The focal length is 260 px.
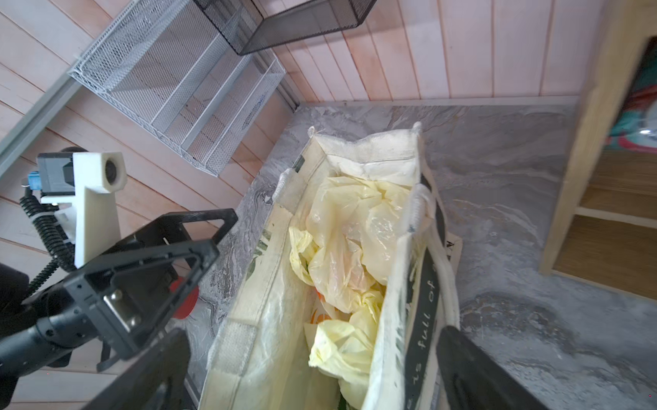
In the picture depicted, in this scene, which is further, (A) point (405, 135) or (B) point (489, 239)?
(B) point (489, 239)

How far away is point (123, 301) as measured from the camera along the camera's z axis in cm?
16.4

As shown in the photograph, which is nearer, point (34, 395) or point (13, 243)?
point (13, 243)

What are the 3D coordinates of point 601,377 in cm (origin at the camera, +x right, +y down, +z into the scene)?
(27.7, 16.4, 28.9)

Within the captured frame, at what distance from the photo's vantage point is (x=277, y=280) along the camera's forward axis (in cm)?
26.1

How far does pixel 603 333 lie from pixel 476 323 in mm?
115

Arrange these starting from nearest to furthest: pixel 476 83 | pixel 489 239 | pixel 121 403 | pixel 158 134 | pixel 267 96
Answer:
pixel 121 403
pixel 489 239
pixel 476 83
pixel 158 134
pixel 267 96

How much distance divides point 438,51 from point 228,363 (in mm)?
570

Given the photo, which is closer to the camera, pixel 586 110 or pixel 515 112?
pixel 586 110

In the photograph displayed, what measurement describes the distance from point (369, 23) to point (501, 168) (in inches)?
13.99

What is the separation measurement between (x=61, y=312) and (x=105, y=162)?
0.115 m

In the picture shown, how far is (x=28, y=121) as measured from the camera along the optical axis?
1.366 ft

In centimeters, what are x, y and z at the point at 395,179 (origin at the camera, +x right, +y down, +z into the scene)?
(6.5, -2.4, 26.0)

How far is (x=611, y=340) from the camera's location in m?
0.297

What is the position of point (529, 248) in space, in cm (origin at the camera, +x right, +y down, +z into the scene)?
(26.6, 5.3, 36.4)

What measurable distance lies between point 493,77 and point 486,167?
0.174 m

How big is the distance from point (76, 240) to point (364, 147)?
0.251 metres

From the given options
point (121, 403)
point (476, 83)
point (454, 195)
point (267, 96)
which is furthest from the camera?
point (267, 96)

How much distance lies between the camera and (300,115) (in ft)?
2.599

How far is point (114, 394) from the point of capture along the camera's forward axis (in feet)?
0.206

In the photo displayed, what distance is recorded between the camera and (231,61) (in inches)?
23.13

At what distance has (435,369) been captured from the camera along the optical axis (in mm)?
210

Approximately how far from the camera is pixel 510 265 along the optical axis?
36.6 cm
